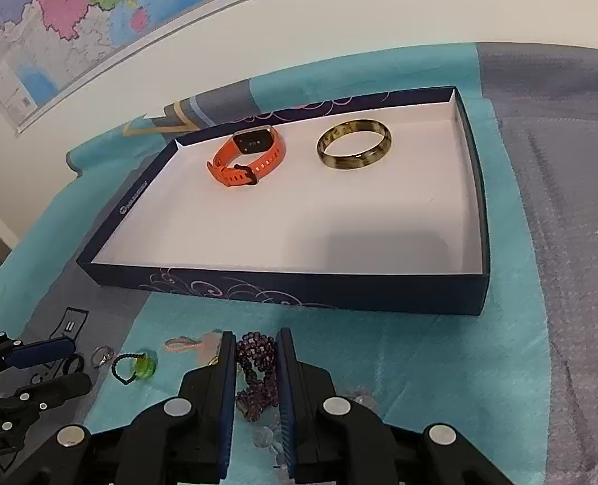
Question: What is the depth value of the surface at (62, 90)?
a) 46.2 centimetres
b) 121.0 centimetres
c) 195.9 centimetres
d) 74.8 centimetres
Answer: a)

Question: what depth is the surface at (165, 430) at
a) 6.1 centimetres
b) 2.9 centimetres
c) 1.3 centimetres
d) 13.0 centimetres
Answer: a)

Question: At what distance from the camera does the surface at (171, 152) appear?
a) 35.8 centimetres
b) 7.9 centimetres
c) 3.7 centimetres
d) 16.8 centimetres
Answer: a)

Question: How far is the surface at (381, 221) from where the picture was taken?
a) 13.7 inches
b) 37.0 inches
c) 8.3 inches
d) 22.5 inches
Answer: c)

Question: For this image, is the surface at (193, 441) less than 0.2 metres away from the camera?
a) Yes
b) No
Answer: a)

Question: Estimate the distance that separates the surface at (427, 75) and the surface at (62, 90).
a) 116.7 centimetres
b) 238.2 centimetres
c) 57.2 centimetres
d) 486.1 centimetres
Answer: c)

